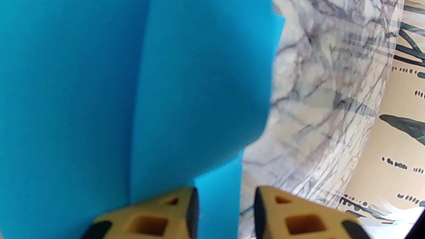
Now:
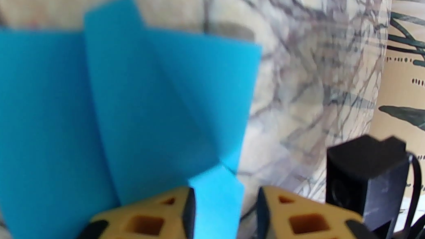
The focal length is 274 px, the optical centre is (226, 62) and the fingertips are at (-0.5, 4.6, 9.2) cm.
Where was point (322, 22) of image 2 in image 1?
[342, 21]
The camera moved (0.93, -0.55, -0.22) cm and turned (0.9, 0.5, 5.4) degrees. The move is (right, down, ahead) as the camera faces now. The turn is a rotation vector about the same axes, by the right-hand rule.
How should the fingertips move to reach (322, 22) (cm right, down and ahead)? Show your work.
Same point in image 1: (342, 21)
Lens distortion: too large to triangulate
Estimated depth ≈ 17.0 cm
Right of the camera ≈ 6.3 cm
Down from the camera ≈ -2.6 cm
From the fingertips = (right, down, depth) − fingertips = (6.3, -2.6, 17.0) − (-0.5, 4.6, 9.2) = (6.8, -7.2, 7.8) cm
Would closing now pinch that exact spot? no
